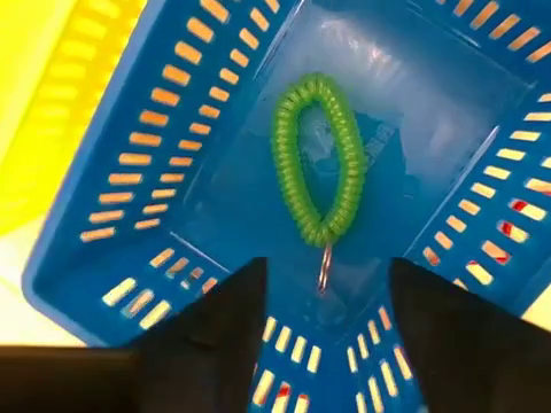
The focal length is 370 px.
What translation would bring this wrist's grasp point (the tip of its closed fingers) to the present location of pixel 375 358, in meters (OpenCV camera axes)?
(0.018, 0.033, 0.016)

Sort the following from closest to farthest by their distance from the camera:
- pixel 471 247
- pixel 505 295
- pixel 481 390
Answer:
pixel 481 390
pixel 505 295
pixel 471 247

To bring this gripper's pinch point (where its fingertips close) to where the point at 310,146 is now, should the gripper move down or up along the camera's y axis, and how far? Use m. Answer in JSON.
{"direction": "up", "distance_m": 0.042}

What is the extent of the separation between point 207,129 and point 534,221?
0.353 ft

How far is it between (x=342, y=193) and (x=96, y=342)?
9.2 cm

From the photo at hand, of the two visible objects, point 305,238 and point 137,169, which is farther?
point 305,238

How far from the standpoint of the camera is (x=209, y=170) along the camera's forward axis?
0.149 metres

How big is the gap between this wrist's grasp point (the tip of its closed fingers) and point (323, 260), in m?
0.038

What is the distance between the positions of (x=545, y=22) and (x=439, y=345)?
0.093 metres

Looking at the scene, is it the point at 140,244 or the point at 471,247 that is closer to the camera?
the point at 471,247

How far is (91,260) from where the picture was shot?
0.403 ft

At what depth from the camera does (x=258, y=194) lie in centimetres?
14.7

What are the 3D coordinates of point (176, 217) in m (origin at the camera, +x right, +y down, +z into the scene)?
(-0.040, 0.004, 0.155)

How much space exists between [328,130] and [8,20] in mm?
138

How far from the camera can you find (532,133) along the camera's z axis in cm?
11.0

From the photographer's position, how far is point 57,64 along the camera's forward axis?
0.101 m

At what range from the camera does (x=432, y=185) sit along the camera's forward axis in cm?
13.5

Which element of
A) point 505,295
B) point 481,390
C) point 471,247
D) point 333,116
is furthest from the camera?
point 333,116

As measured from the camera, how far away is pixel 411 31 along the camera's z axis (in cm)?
12.8

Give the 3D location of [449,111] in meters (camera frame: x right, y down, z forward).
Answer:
(0.062, -0.034, 0.130)

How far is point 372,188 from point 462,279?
0.048 metres

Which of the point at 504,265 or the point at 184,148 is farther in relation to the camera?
the point at 184,148

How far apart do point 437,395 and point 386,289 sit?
0.065 m

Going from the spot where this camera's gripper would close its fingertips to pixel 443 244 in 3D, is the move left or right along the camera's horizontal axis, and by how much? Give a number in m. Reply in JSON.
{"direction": "right", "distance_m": 0.041}

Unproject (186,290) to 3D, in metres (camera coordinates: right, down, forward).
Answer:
(-0.033, 0.031, 0.139)

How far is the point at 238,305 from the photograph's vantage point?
74 mm

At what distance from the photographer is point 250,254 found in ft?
0.500
